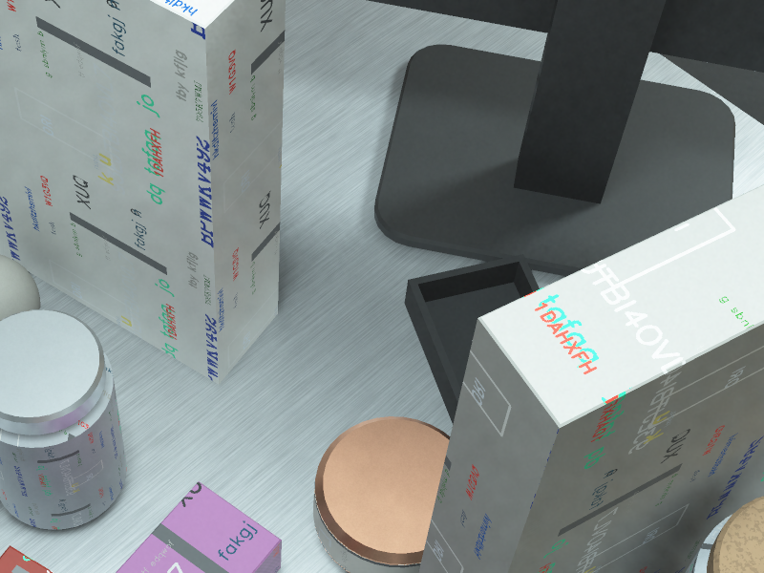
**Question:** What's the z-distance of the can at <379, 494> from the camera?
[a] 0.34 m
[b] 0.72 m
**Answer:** b

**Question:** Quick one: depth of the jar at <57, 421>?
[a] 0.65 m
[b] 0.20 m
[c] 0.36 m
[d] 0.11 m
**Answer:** a

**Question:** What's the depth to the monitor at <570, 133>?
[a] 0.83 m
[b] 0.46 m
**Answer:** a

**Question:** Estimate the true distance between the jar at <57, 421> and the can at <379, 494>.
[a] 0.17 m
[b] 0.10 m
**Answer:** a

